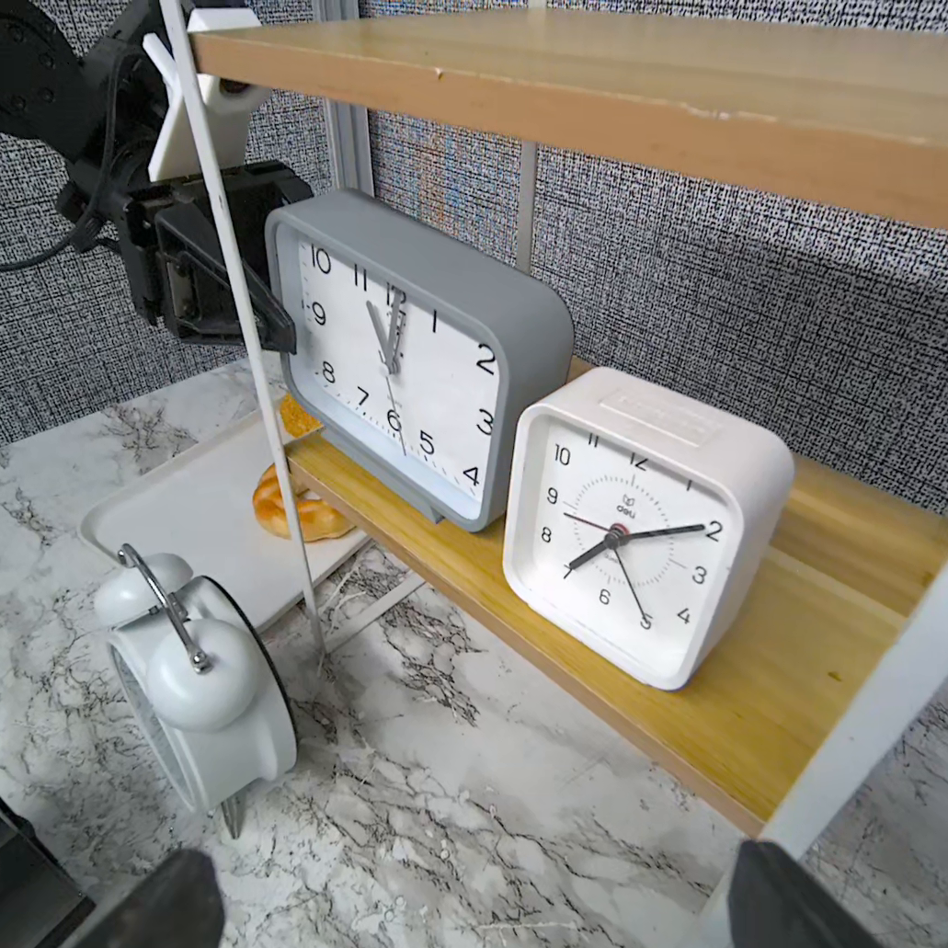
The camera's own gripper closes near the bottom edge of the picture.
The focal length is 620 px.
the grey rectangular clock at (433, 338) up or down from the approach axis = Up.
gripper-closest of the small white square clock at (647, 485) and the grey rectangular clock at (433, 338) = The small white square clock.
